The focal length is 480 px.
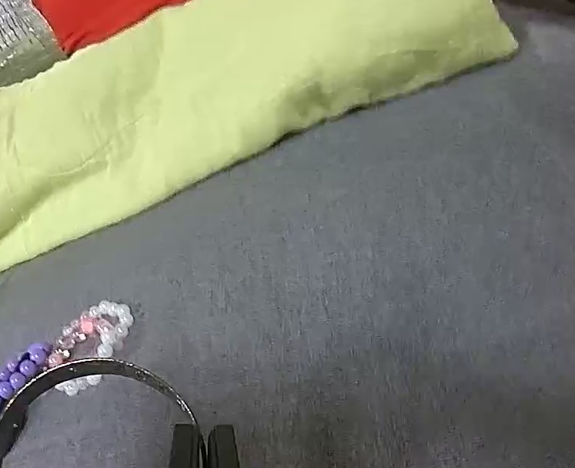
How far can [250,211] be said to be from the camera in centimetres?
28.5

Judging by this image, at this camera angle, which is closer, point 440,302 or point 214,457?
point 214,457

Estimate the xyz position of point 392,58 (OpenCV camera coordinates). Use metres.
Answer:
(0.077, -0.123, 0.311)

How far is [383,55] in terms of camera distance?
30.9 cm

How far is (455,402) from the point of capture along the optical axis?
15.6cm

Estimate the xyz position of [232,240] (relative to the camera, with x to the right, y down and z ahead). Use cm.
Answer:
(-3.1, 0.4, 26.8)

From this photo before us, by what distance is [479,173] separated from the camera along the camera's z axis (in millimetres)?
246

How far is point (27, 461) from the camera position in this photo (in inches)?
7.35

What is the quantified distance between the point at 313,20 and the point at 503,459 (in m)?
0.290

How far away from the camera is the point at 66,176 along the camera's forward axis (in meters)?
0.341

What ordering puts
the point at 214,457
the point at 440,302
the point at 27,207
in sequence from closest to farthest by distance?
the point at 214,457 < the point at 440,302 < the point at 27,207

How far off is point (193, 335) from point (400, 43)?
0.239m

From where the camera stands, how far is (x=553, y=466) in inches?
4.93

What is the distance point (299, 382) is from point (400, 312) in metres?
0.051

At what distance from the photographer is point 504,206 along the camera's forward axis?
8.73 inches

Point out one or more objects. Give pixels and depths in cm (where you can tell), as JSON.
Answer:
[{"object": "purple bracelet", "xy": [8, 376]}, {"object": "silver metal cuff", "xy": [35, 426], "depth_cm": 20.3}, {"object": "pink-and-white bracelet", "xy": [101, 334]}]

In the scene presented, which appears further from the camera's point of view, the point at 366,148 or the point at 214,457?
the point at 366,148

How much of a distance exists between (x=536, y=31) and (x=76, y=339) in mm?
424
